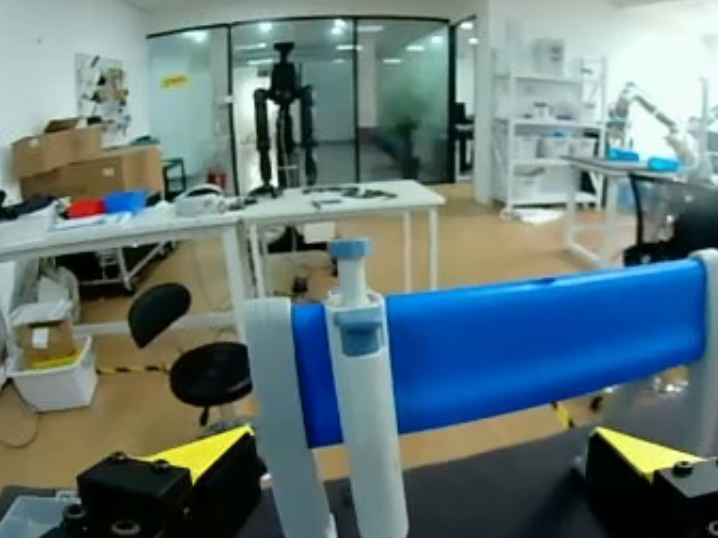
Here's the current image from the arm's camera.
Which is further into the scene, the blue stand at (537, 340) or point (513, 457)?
point (513, 457)
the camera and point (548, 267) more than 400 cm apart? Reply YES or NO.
NO
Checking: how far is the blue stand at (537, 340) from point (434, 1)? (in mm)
5996
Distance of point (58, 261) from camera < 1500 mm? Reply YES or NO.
NO
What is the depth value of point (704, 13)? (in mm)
3344
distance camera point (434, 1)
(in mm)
5037
